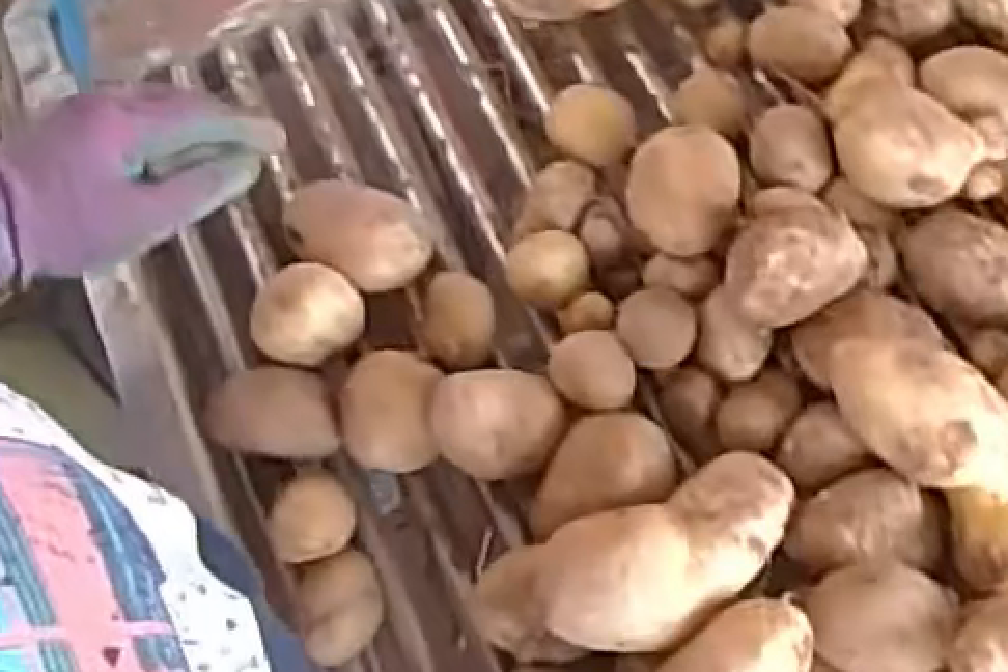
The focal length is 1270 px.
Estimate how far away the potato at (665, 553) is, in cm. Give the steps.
Endpoints: (539, 614), (796, 503)
Real span ≈ 12.9 cm
Apparent span = √((796 - 539)² + (614 - 503)²) = 280 px
Distance from the camera = focal length × real span / apparent span = 1270 × 12.9 / 280 = 58.5 cm
